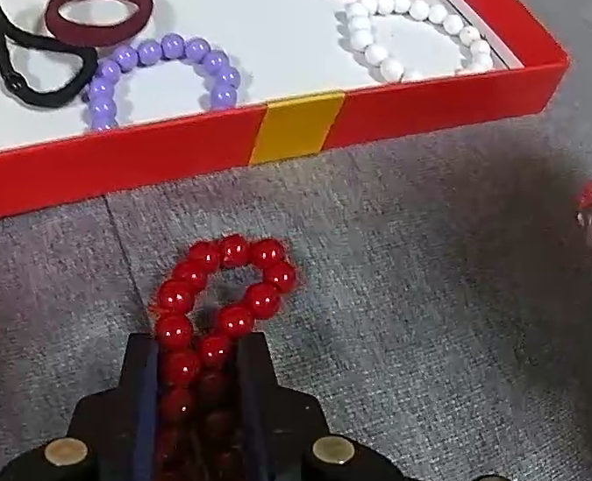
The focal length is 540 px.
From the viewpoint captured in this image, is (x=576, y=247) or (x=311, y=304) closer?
(x=311, y=304)

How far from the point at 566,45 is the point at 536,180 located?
0.133 m

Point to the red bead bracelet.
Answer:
(219,303)

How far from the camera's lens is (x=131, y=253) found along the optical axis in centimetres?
14.9

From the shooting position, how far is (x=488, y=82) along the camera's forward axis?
0.605 ft

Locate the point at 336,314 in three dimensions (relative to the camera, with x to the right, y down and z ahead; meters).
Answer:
(0.011, 0.021, 0.149)

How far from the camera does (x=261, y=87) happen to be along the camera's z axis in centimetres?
19.2

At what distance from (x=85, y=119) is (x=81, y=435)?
119 millimetres

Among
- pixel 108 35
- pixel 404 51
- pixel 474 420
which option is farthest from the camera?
pixel 404 51

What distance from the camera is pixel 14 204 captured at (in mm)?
143

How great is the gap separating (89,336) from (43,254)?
0.031 metres

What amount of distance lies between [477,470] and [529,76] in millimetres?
144

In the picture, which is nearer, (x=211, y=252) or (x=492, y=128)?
(x=211, y=252)

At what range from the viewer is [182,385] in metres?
0.119

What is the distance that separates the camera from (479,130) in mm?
205

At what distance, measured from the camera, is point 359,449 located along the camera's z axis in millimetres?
84

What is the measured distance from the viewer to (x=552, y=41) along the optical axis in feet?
0.668

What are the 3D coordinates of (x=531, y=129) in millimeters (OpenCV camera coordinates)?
(104, -46, 215)
